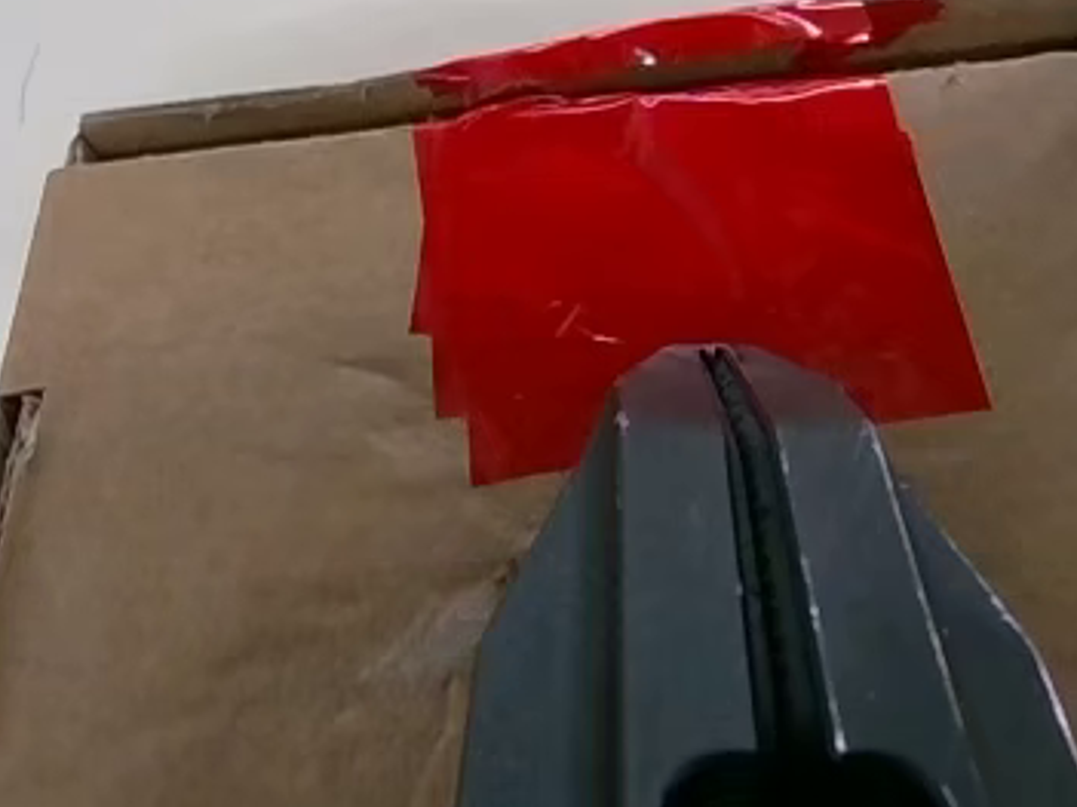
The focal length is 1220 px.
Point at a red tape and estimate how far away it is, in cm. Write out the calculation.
Position in the image: (679, 268)
Opposite edges: (415, 307), (937, 228)
Size in the image = sqrt((937 - 415)^2 + (307 - 228)^2) = 528 px
True size ≈ 4.9 cm
Distance from the camera = focal length * true size / size in the image = 1220 * 4.9 / 528 = 11.3 cm
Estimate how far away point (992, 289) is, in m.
0.108
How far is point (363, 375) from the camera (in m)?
0.108
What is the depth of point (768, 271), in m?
0.112
